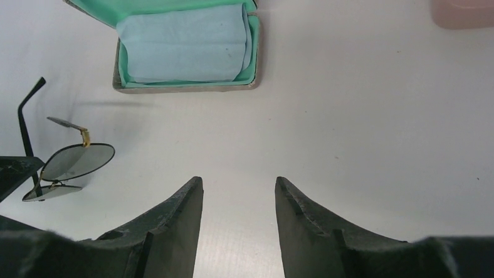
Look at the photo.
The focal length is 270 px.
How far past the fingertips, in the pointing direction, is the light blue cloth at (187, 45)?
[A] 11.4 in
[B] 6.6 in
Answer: B
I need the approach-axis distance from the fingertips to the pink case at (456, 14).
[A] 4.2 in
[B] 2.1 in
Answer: A
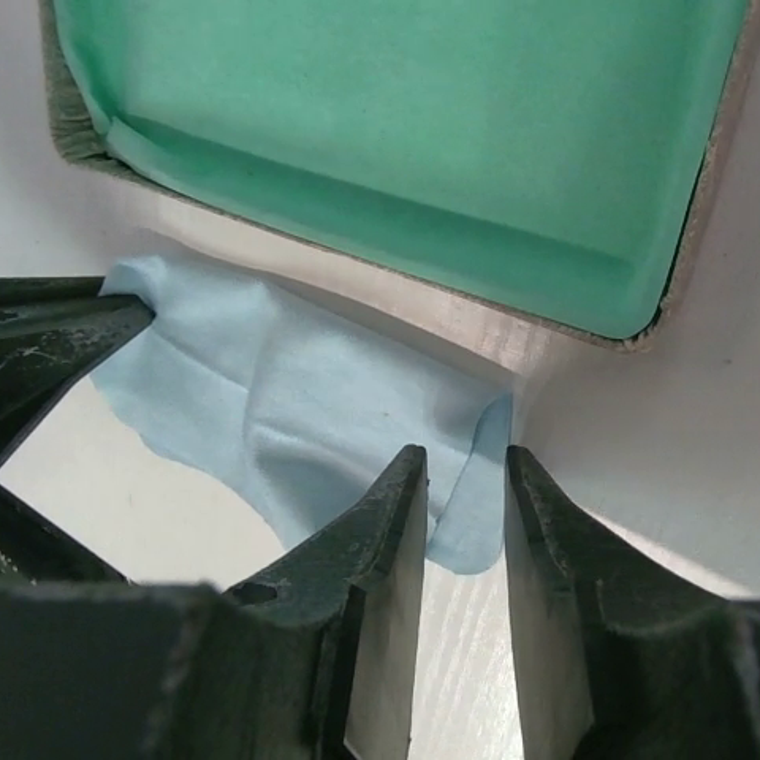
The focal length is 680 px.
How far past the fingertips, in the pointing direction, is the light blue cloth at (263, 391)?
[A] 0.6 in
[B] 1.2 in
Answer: B
